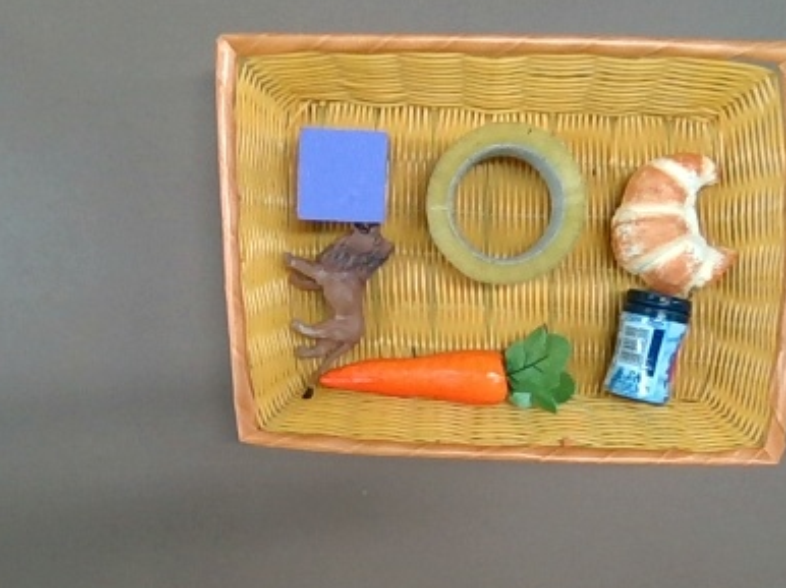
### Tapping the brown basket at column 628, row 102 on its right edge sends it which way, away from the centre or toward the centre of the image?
Toward the centre.

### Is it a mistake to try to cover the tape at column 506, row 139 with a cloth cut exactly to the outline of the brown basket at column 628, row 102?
No.

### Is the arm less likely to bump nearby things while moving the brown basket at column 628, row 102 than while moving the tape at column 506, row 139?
No.

